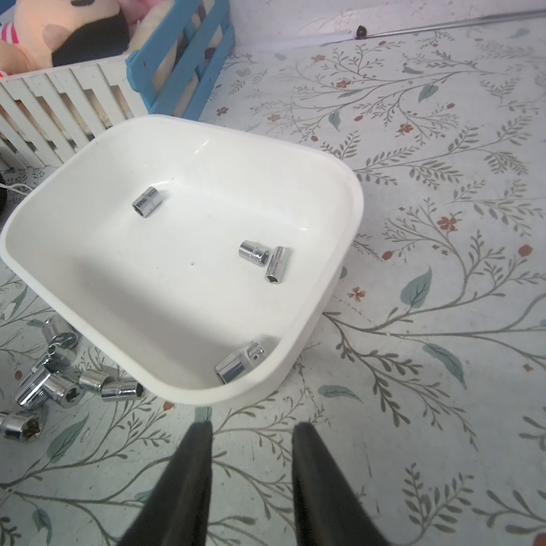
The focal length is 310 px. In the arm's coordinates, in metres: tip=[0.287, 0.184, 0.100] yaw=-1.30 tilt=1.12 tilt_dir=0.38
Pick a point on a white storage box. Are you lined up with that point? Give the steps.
White storage box: pixel (355, 198)
Spot straight below the gripper: (288, 474)
Error right in the picture ≈ 0.055 m
Error up in the picture ≈ 0.115 m
Picture right, in the arm's axes = (cos(yaw), sin(yaw)) = (cos(-1.30), sin(-1.30)) = (0.267, -0.964)
Picture up, in the arm's axes = (-sin(yaw), cos(yaw)) = (0.964, 0.267)
Move = error right * picture right + error up * picture up = 0.055 * (0.267, -0.964) + 0.115 * (0.964, 0.267) = (0.126, -0.022) m
Goal = tip + move = (0.287, 0.184) + (0.126, -0.022) = (0.413, 0.162) m
Length of the move = sqrt(0.126^2 + (-0.022)^2) = 0.128 m
Lined up (within 0.02 m)? 0.128 >= 0.02, so no
